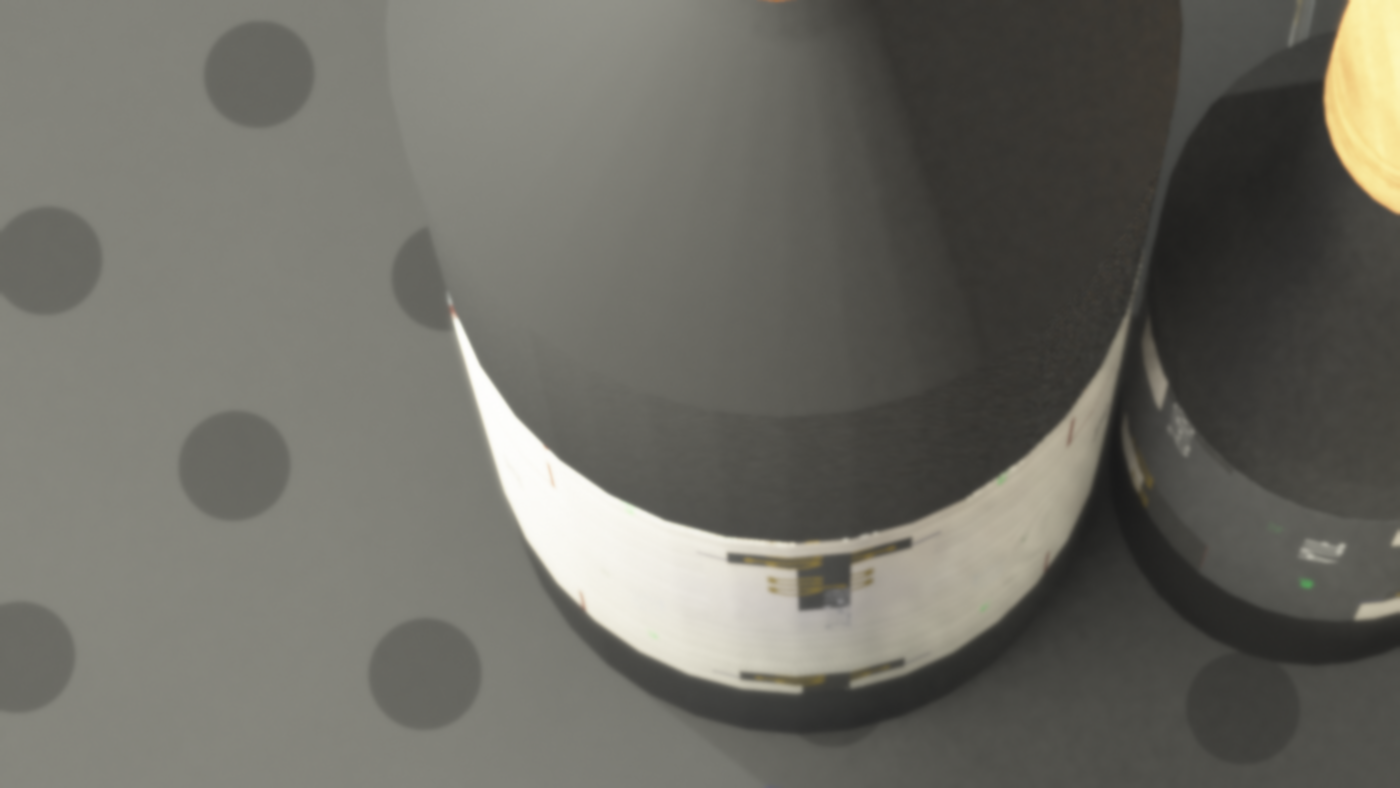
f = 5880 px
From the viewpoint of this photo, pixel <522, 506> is 80.1 cm away.
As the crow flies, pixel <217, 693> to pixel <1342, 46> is 27.7 cm.
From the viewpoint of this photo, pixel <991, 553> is 76.7 cm away.
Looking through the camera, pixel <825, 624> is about 77.3 cm away.
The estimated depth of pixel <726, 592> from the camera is 75.3 cm.
